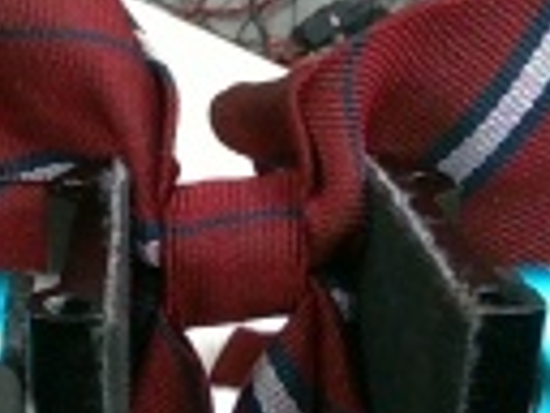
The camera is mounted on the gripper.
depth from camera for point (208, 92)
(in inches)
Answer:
Looks like 15 in.
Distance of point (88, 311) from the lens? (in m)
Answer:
Around 0.07 m.
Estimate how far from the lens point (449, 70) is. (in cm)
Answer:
Looks like 9 cm.
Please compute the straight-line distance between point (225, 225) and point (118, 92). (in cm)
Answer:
I get 2 cm.
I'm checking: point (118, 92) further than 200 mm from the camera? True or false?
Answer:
False.
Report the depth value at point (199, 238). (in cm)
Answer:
Estimated at 10 cm.
